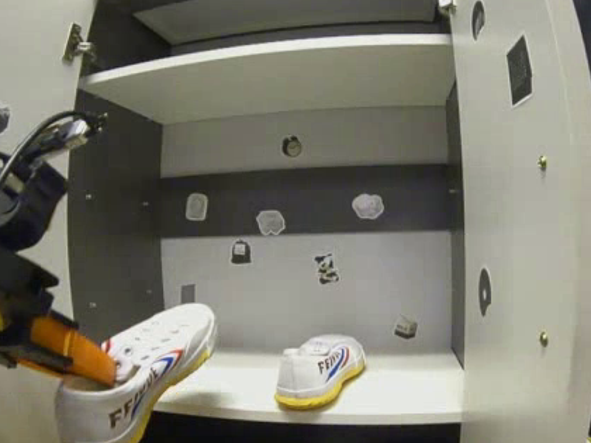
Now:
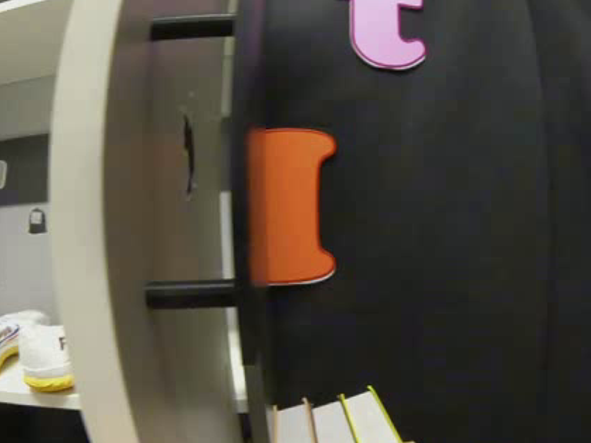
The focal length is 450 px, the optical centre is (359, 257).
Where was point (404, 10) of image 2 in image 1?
hidden
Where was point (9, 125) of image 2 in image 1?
[204, 160]
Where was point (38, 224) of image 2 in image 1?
[242, 255]
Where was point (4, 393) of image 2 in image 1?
[237, 414]
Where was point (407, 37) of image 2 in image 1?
hidden
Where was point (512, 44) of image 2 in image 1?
out of view
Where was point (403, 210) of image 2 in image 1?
hidden
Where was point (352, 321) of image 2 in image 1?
hidden
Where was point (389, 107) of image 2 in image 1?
hidden
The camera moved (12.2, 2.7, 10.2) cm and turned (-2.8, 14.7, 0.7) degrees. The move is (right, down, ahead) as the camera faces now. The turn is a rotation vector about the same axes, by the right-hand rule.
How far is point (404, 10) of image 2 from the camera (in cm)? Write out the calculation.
In image 1: hidden, so can't triangulate
Estimated depth ~ 80.6 cm
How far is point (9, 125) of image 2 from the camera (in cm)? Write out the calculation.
In image 1: (204, 160)
Lens distortion: too large to triangulate
Estimated depth ~ 57.0 cm
